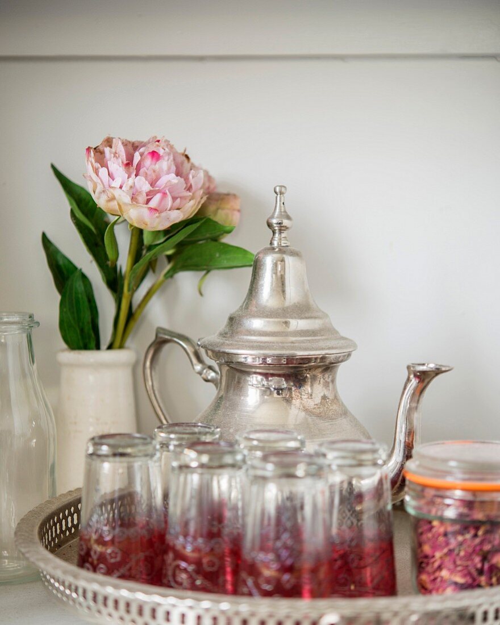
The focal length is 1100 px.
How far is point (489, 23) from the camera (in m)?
0.882
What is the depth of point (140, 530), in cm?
63.5
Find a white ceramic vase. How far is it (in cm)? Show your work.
Pixel: (91, 405)
Opposite edges: (62, 491), (109, 350)
Span in the image = sqrt((109 - 62)^2 + (491 - 350)^2) = 149 px
Real span: about 11.4 cm
Depth = focal length * real span / span in the image = 1100 * 11.4 / 149 = 84.2 cm
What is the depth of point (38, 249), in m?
0.903
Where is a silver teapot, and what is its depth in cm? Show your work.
Pixel: (286, 360)
Opposite edges: (158, 327), (411, 452)
Span in the image = sqrt((411 - 158)^2 + (452 - 327)^2) = 282 px
Real span: about 18.9 cm
Depth = focal length * real span / span in the image = 1100 * 18.9 / 282 = 73.7 cm
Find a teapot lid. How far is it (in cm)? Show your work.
Pixel: (279, 305)
Opposite edges: (279, 355), (280, 184)
Span in the image = sqrt((280 - 279)^2 + (355 - 184)^2) = 171 px
Real span: about 11.7 cm
Depth = focal length * real span / span in the image = 1100 * 11.7 / 171 = 75.3 cm
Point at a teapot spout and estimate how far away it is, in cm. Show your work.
Pixel: (410, 422)
Opposite edges: (392, 501), (425, 363)
Span in the image = sqrt((425 - 392)^2 + (501 - 363)^2) = 142 px
Real span: about 9.5 cm
Depth = focal length * real span / span in the image = 1100 * 9.5 / 142 = 73.6 cm
